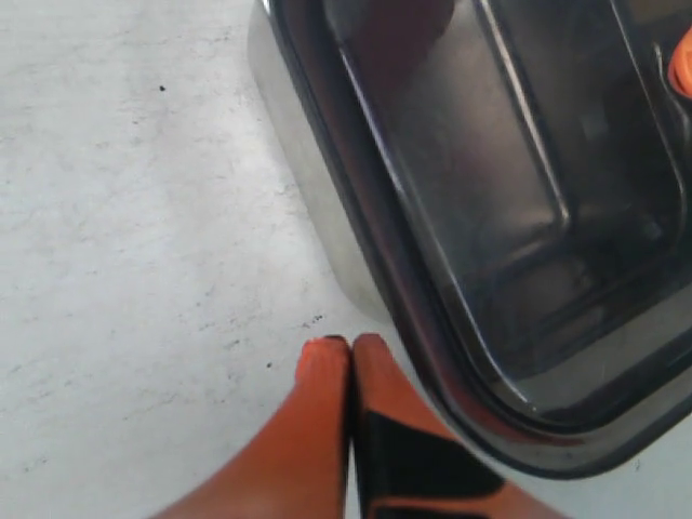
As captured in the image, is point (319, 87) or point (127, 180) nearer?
point (319, 87)

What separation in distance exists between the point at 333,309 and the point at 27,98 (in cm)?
11.3

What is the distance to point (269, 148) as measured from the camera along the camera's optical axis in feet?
0.59

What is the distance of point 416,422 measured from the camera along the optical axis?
81 millimetres

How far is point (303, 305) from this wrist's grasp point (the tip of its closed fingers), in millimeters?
61

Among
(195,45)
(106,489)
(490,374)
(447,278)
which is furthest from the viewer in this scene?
(447,278)

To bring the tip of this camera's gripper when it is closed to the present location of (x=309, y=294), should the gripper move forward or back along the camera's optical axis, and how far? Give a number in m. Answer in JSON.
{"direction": "forward", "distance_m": 0.060}

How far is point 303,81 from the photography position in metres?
0.11

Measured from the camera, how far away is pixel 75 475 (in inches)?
5.85

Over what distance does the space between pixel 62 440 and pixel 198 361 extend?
0.134ft

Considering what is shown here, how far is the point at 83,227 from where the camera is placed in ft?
0.51

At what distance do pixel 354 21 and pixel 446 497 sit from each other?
6.76 inches

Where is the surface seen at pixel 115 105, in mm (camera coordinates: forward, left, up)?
(164, 70, 40)

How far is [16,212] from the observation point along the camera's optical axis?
151 millimetres

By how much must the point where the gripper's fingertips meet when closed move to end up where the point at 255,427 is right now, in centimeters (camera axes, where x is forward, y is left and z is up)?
(4.8, 2.9, -2.8)

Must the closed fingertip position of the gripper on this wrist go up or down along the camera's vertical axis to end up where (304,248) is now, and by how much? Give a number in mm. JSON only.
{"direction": "up", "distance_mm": 28}

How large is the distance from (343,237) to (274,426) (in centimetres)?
9.9

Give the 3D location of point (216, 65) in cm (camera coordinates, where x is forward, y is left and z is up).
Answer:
(17.7, 4.2, 5.6)

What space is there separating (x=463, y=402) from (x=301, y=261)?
8.6 centimetres

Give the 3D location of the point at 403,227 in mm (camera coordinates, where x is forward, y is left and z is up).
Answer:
(109, -12, 2)

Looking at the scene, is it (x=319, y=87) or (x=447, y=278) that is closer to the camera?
(x=319, y=87)

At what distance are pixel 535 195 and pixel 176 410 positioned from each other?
155mm

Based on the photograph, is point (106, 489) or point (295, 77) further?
point (106, 489)

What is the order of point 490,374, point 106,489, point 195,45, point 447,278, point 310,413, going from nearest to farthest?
point 310,413 → point 490,374 → point 106,489 → point 195,45 → point 447,278

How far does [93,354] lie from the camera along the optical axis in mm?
154

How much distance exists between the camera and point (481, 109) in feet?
0.70

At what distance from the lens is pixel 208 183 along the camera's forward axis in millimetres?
171
